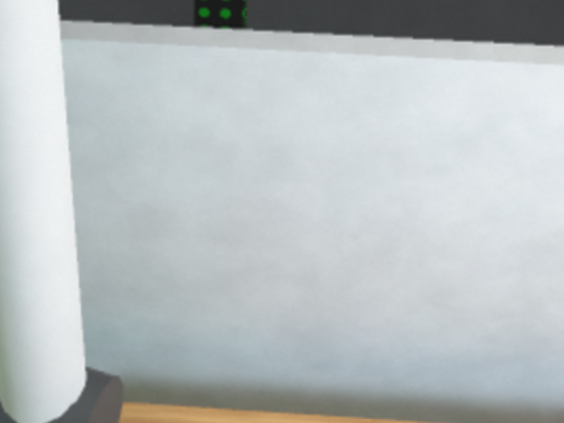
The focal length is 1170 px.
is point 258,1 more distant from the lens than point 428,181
Yes.
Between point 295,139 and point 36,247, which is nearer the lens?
Point 36,247 sits closer.
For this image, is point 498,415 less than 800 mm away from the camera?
No.
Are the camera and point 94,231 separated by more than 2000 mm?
No.
